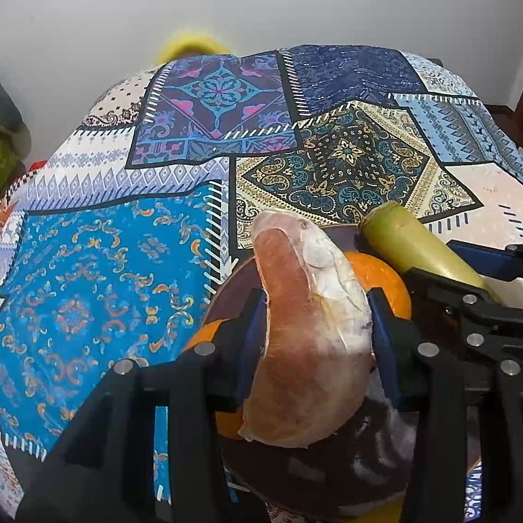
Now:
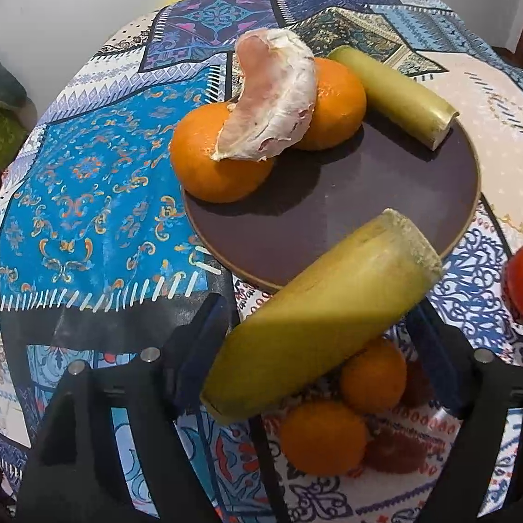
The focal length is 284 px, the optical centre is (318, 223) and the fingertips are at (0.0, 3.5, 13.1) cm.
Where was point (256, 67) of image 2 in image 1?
[287, 302]
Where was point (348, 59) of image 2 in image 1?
[387, 235]
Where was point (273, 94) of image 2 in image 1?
[319, 384]
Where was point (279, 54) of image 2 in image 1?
[324, 309]
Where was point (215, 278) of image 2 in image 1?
[244, 494]
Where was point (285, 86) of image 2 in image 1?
[335, 380]
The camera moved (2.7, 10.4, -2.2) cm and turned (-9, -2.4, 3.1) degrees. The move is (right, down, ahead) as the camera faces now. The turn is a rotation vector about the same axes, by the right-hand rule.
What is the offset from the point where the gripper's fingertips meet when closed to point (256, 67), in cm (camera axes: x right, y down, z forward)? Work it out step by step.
Match in image 1: (287, 302)
Lens distortion: too large to triangulate
Depth by eye ≈ 13.9 cm
Right of the camera ≈ -3.5 cm
Down from the camera ≈ -8.7 cm
From the fingertips = (right, down, depth) − fingertips = (-3.5, -8.7, 13.9) − (0.0, 3.5, 13.1) = (-3.5, -12.2, 0.8) cm
Would closing now pinch that exact spot? no
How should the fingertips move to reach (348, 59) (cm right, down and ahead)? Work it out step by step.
Match in image 1: (387, 235)
Lens distortion: too large to triangulate
Depth by eye ≈ 18.2 cm
Right of the camera ≈ 2.2 cm
Down from the camera ≈ -12.1 cm
From the fingertips = (right, down, depth) − fingertips = (2.2, -12.1, 18.2) − (0.0, 3.5, 13.1) = (2.2, -15.6, 5.1) cm
Would closing now pinch that exact spot? no
